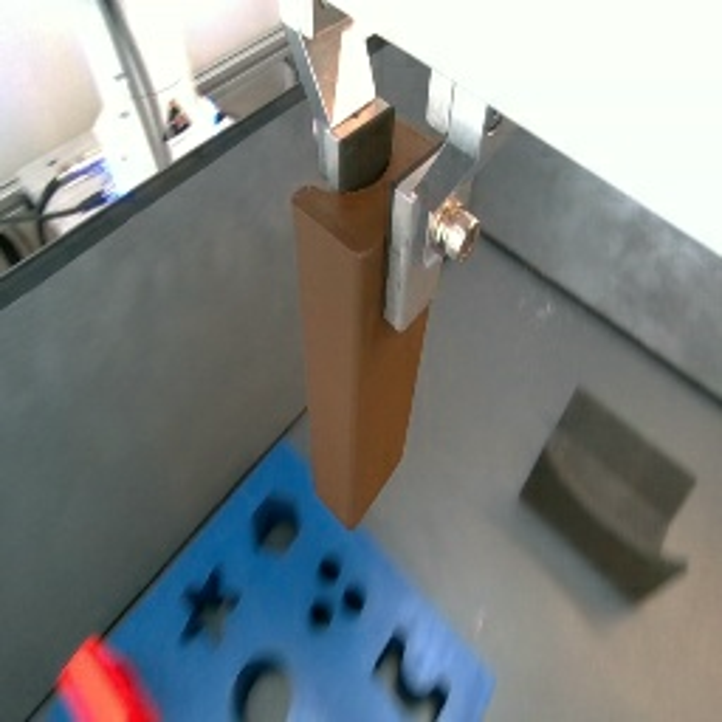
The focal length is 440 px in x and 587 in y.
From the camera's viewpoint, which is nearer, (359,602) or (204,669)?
(204,669)

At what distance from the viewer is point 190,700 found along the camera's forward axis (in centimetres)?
31.3

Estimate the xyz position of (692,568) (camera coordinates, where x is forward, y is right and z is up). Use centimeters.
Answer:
(40.5, 31.5, -14.2)

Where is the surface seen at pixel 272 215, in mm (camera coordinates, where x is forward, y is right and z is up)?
(454, -83, 114)

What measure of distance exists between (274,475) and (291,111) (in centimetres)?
28.4

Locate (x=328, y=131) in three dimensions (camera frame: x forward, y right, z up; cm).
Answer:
(12.5, -0.7, 5.0)

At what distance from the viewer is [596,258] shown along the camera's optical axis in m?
0.540

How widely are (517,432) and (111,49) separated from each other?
53.4 cm

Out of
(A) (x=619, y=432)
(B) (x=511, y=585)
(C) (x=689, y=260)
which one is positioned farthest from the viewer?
(C) (x=689, y=260)

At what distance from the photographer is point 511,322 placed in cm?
54.5

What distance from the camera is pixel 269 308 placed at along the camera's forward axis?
1.489 ft

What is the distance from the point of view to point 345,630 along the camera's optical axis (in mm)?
335

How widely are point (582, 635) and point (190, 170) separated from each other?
0.470 meters

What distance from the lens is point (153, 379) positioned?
0.392 meters

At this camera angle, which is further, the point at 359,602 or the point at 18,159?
the point at 18,159

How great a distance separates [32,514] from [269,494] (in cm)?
18.4

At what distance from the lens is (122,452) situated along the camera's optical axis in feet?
1.245

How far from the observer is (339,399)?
17.3cm

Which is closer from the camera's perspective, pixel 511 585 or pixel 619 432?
pixel 511 585

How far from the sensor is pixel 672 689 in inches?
14.17

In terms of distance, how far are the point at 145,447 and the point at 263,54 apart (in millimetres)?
796

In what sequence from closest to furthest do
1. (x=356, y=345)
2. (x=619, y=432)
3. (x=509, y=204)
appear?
1. (x=356, y=345)
2. (x=619, y=432)
3. (x=509, y=204)

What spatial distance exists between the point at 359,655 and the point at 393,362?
222 mm
